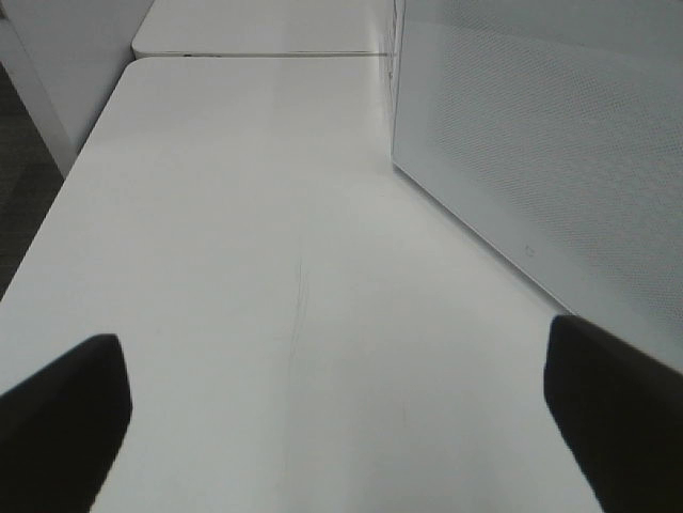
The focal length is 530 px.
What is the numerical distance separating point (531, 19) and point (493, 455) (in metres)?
0.286

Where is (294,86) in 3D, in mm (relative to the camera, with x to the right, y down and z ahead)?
(-58, -187, 672)

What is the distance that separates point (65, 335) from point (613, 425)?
0.432 metres

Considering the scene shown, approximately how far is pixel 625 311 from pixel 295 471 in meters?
0.256

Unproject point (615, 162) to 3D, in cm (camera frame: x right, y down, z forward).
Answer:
(17.1, -4.4, 33.0)

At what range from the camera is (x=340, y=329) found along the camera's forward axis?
0.428 m

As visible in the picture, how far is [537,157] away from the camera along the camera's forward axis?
382 millimetres

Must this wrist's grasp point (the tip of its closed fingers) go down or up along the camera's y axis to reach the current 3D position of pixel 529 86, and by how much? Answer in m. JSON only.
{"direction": "up", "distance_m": 0.132}

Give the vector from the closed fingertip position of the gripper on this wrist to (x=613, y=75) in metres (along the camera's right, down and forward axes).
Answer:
(0.158, -0.122, 0.185)

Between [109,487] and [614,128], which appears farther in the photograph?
[109,487]

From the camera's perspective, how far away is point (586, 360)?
10.4cm

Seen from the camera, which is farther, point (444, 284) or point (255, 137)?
point (255, 137)

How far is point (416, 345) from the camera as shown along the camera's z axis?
417mm

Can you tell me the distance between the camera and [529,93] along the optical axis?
363mm

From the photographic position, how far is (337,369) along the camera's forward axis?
40.5cm

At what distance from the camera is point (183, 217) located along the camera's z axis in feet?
1.700

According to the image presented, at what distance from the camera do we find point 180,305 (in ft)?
1.469

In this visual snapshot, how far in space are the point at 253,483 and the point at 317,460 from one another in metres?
0.044

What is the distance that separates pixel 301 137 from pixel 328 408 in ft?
1.061

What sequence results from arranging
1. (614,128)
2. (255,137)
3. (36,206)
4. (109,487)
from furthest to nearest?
1. (36,206)
2. (255,137)
3. (109,487)
4. (614,128)

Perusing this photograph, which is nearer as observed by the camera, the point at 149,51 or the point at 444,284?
the point at 444,284

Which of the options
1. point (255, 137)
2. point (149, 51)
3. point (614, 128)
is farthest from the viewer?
point (149, 51)

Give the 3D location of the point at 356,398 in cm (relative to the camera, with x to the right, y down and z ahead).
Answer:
(1.3, 12.1, 38.9)

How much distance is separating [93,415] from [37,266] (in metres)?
0.436

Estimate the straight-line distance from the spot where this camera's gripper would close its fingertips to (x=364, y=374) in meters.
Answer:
0.291

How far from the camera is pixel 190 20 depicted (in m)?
0.787

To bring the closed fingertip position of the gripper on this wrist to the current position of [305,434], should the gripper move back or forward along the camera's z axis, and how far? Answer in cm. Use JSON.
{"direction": "forward", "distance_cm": 25.1}
